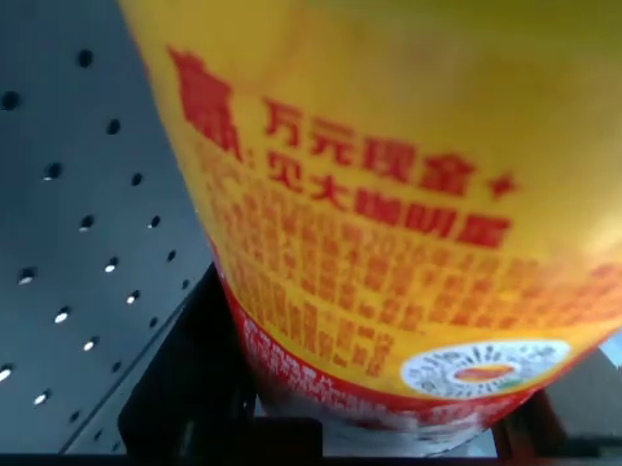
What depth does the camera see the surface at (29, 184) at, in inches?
About 5.2 in.
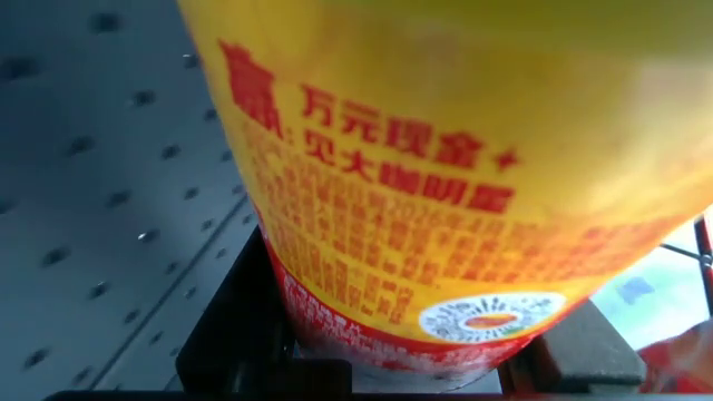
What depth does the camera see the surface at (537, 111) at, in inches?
About 1.2 in.
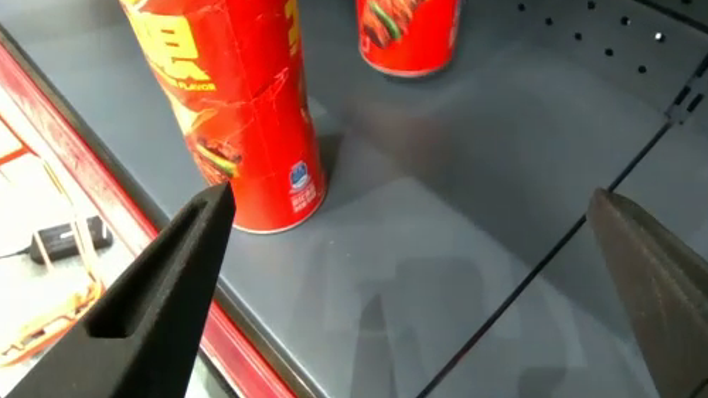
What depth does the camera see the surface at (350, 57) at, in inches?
About 14.2 in.
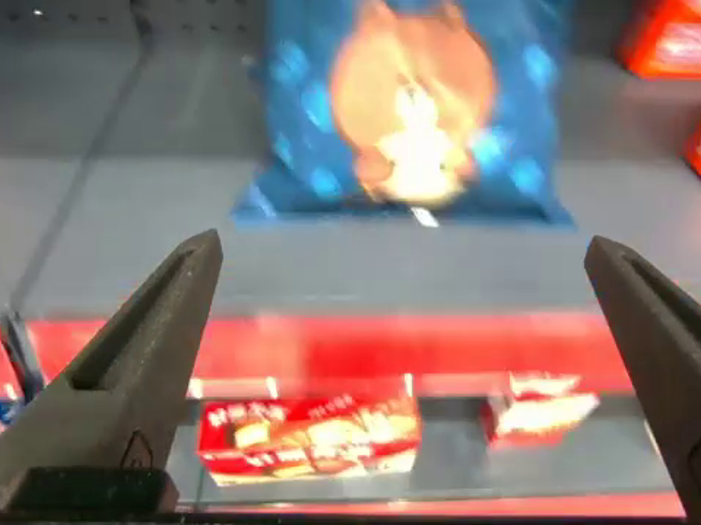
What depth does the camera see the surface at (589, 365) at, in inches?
About 10.6 in.
